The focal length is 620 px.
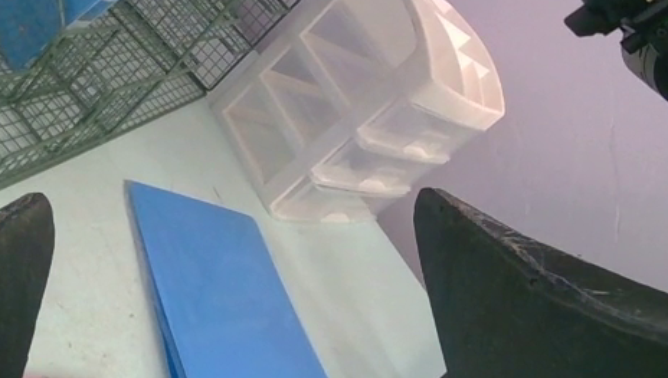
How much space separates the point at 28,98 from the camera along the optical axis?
0.488 metres

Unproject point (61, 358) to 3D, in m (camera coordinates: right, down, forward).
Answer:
(-0.171, 0.107, 0.375)

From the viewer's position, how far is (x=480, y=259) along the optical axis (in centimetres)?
11.7

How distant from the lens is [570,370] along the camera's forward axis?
88 mm

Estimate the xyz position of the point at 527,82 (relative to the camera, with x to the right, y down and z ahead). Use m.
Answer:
(0.253, -0.144, 0.860)

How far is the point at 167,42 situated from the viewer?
2.443 ft

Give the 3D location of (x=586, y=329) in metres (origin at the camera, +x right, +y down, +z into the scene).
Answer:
(0.031, 0.017, 0.084)

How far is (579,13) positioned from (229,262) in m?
0.344

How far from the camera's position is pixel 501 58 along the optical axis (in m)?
0.871

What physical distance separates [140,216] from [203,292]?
83 mm

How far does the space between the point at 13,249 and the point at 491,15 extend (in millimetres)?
846

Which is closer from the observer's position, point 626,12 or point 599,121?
point 626,12

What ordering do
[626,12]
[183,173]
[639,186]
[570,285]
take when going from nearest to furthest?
[570,285]
[626,12]
[183,173]
[639,186]

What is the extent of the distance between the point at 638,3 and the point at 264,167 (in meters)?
0.415

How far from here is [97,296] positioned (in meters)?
0.426

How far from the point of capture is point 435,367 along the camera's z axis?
75.8 centimetres

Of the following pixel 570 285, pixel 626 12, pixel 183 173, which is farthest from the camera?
pixel 183 173

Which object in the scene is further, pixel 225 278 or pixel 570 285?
pixel 225 278

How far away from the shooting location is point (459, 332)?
0.421 feet

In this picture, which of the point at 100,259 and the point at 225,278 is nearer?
the point at 100,259

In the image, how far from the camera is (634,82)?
809 mm

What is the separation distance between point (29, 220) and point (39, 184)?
0.360m

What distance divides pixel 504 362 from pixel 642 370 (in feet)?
0.119
